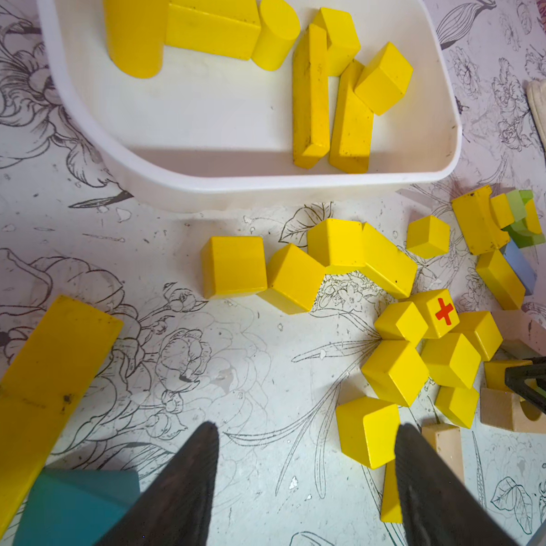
The vertical direction in the image that takes the gripper toward the teal block at pixel 79,501 is down.
Sliding the red cross over to the teal block at pixel 79,501 would move it in the image in this vertical direction: down.
the red cross is the destination; in depth from the camera, the teal block at pixel 79,501 goes farther
